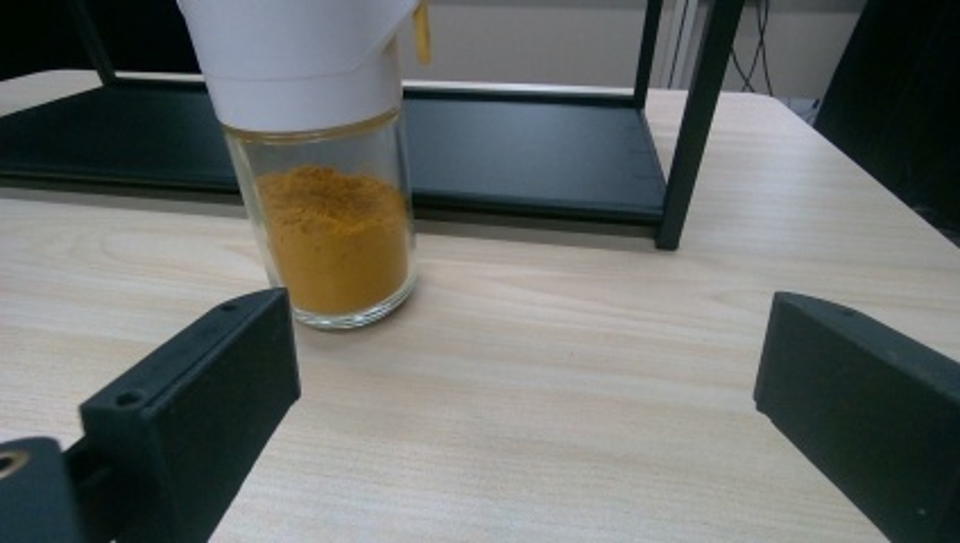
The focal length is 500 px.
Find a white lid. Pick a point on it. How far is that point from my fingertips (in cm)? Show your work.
Where the fingertips would meet: pixel (518, 301), depth ≈ 11.2 cm
White lid: pixel (295, 55), depth ≈ 12.8 cm
Forward = object depth - fingertip depth = 12.8 - 11.2 = 1.6 cm
Right of the fingertips ≈ -5.7 cm
Down from the fingertips ≈ -6.3 cm
Total distance = √(forward² + right² + down²) = √(1.6² + (-5.7)² + (-6.3)²) = 8.6 cm
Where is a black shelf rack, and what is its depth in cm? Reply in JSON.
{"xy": [542, 154], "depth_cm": 29.4}
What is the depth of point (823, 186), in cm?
29.3
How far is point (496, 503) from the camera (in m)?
0.13
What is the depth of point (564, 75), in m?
1.55
